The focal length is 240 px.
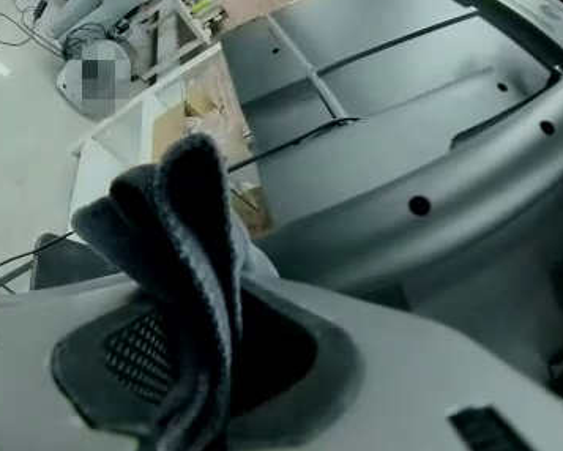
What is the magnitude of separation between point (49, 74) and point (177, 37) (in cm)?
188.9

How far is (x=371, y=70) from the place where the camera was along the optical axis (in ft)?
0.916

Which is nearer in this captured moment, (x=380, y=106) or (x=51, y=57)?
(x=380, y=106)

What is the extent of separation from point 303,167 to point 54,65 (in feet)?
5.691

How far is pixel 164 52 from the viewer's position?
2012 millimetres

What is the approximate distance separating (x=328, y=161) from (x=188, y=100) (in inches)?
28.26

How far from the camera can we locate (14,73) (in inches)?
21.84

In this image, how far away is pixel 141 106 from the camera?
80.8cm

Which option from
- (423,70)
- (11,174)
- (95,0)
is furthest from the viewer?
(95,0)

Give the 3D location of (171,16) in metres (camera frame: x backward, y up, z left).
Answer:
(-2.319, 2.999, 1.451)

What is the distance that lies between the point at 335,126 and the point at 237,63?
195mm

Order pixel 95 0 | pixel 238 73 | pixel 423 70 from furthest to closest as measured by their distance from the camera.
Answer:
pixel 95 0, pixel 238 73, pixel 423 70

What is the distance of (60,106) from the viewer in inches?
33.44

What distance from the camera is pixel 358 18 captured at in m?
0.316

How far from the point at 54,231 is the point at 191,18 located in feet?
6.266

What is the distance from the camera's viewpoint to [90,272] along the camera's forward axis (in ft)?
1.255

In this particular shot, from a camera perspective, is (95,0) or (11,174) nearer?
(11,174)

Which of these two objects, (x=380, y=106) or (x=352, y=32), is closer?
(x=380, y=106)

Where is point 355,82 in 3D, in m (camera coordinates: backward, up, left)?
(-0.280, 0.177, -0.106)

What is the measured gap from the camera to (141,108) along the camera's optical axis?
0.817 meters

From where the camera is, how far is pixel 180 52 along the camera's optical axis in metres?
1.688

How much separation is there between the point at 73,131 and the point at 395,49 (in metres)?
1.502

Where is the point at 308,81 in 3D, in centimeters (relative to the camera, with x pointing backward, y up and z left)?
(-27.2, 17.8, -4.3)
